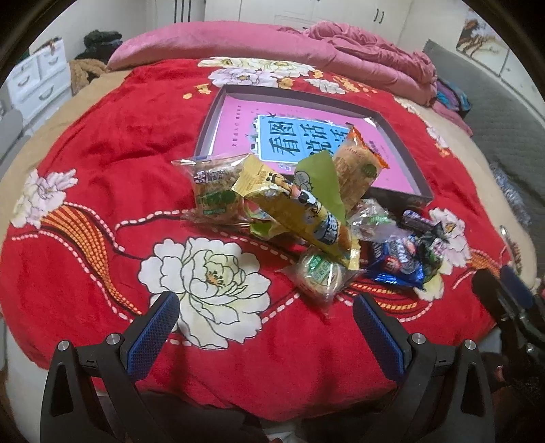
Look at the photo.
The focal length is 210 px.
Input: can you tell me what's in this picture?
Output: a purple tray and a bunch of shiny snack-style packets sit on a red floral blanket, with black gripper parts showing at the edges.
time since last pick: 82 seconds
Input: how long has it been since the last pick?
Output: 82 seconds
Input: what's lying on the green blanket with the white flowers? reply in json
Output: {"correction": "the blanket with white flowers is red, not green", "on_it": "a purple tray and several shiny packets"}
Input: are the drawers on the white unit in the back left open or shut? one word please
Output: shut
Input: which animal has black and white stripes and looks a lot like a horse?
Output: that's a zebra.
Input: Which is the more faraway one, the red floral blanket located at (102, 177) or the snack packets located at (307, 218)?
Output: red floral blanket
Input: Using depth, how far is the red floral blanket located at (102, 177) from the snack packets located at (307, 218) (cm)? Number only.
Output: 23.6
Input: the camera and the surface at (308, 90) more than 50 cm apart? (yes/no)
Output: no
